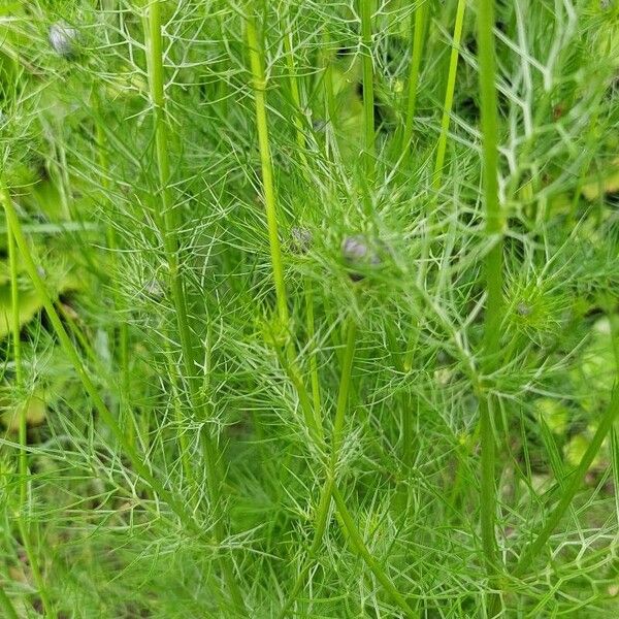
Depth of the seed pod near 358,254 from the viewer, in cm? ~43.3 cm.
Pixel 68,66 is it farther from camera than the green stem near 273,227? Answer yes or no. Yes.
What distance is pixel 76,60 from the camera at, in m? ~0.561 m.
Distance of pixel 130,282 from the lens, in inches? ~23.8 in.
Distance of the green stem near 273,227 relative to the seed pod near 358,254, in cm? ~4.9 cm.
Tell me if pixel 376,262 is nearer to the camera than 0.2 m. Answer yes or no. No.
